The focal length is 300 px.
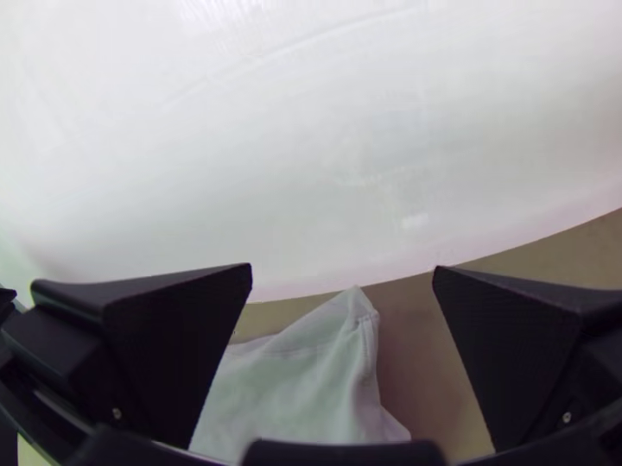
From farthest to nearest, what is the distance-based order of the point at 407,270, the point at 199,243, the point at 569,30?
the point at 199,243 > the point at 407,270 > the point at 569,30

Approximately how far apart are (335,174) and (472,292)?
0.153 metres

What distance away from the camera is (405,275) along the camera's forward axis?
25.1cm

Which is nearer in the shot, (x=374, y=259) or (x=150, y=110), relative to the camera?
(x=150, y=110)

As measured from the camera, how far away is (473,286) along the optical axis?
0.077 m

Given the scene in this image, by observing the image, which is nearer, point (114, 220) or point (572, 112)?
point (572, 112)

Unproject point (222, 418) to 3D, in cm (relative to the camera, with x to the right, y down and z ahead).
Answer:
(-8.5, 17.2, 22.6)

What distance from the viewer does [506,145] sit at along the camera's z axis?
18.1 centimetres

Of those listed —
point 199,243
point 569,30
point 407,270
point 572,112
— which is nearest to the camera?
point 569,30

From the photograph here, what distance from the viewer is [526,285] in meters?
0.058

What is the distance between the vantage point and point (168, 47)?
0.147 metres

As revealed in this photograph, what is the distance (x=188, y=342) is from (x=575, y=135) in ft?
0.944

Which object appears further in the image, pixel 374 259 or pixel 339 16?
pixel 374 259

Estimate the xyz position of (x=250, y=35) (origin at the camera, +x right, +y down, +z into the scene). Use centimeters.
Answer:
(-3.9, -11.4, 14.4)

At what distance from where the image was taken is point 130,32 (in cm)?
13.7

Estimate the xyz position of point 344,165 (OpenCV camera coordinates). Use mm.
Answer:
(24, -49, 209)

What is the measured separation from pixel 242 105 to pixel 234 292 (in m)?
0.133

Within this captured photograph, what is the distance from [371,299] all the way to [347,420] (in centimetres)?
10.7

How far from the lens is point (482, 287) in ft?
0.237

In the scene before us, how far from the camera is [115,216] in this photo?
10.52 inches

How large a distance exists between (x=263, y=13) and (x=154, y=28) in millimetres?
76

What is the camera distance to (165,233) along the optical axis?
10.93 inches

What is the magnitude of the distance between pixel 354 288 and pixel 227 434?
0.183 meters
